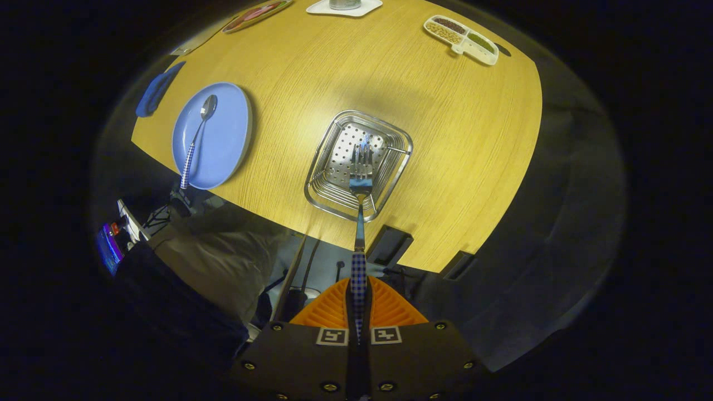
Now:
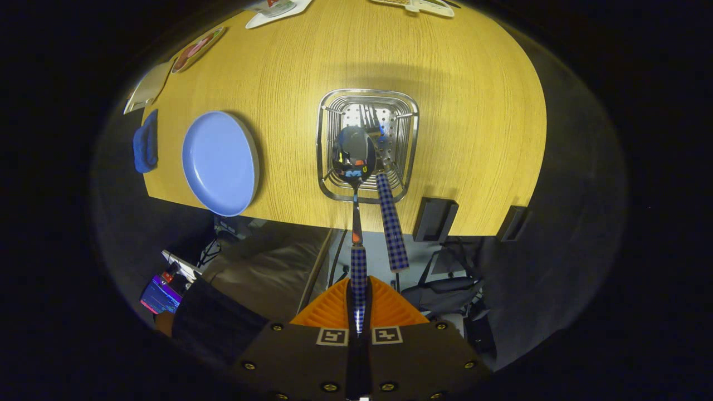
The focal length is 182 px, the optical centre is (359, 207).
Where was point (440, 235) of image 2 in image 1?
[390, 262]
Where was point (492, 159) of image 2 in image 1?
[456, 205]
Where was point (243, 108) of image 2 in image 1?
[256, 90]
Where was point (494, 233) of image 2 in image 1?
[438, 270]
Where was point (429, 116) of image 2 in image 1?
[416, 156]
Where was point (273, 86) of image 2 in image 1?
[296, 80]
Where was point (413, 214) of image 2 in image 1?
[371, 237]
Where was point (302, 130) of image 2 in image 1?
[300, 130]
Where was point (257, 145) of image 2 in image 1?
[254, 129]
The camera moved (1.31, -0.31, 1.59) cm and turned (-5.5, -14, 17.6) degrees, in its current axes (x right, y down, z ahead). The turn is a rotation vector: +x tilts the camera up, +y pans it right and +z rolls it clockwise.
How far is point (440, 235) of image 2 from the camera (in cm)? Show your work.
Same point in image 1: (390, 262)
Lens distortion: too large to triangulate
Estimated depth: about 27.7 cm
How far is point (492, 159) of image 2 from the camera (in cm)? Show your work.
Same point in image 1: (456, 205)
Lens distortion: too large to triangulate
Estimated depth: about 21.5 cm
